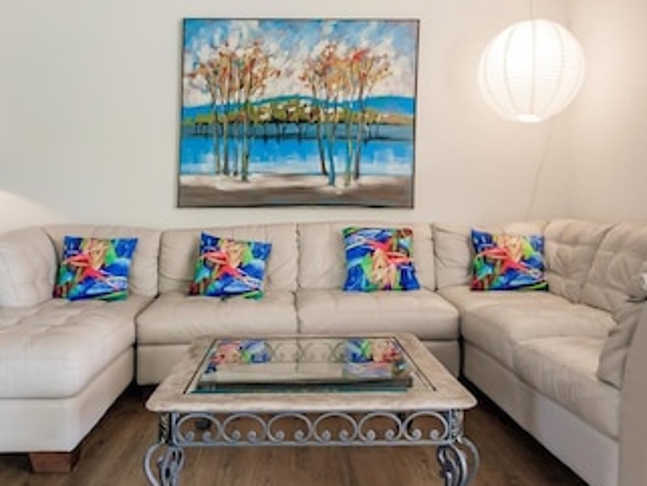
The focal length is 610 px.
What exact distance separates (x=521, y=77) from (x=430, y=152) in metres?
0.85

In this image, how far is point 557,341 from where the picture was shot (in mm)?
2267

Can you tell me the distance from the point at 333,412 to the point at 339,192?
7.88ft

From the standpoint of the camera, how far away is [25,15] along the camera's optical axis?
13.0 feet

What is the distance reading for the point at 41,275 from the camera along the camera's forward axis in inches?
131

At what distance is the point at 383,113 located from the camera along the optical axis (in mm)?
3921

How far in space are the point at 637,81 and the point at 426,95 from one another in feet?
4.11

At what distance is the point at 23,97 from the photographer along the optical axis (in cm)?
398

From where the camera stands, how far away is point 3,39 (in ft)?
13.0

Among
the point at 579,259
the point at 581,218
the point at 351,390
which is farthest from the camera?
the point at 581,218

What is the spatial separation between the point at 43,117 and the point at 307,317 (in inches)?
91.0

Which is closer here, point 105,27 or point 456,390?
point 456,390

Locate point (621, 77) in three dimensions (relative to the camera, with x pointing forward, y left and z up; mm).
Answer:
(3372, -1694, 938)

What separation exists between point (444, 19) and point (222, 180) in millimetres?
1790

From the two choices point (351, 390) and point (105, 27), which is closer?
point (351, 390)

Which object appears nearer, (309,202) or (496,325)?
(496,325)

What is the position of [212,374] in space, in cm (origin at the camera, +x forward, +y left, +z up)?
(193, 35, -41)

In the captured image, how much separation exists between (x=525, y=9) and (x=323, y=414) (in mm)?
3261

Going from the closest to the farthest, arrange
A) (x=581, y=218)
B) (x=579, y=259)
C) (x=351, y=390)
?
(x=351, y=390), (x=579, y=259), (x=581, y=218)

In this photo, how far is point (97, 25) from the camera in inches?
156

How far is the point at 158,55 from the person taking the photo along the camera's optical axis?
13.0ft

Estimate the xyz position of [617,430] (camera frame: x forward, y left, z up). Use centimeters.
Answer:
(168, -82, -52)

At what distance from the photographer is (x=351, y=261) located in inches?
139
